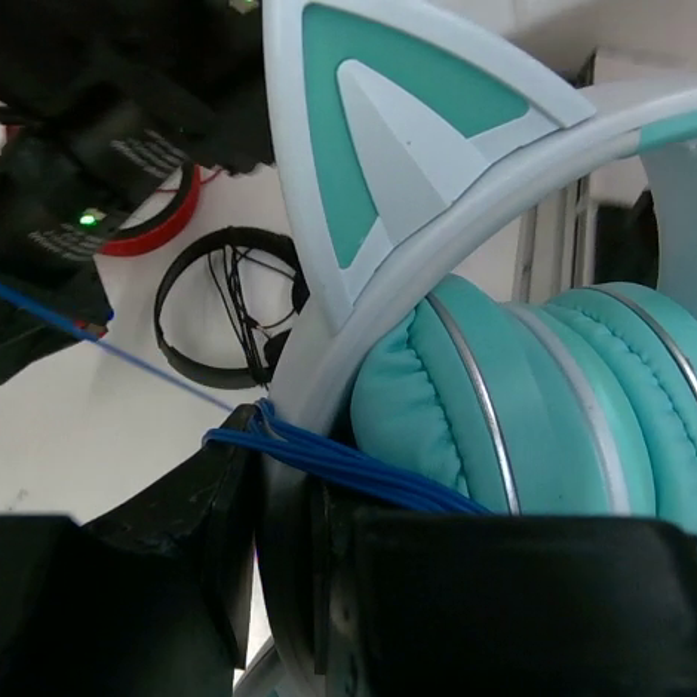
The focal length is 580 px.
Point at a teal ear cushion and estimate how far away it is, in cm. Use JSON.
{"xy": [687, 470], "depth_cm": 9.2}
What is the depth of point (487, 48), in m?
0.080
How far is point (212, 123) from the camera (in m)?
0.216
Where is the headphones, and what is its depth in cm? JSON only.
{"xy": [239, 238], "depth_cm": 54.2}
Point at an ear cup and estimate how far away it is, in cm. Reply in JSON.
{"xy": [417, 399], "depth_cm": 9.0}
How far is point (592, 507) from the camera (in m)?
0.086
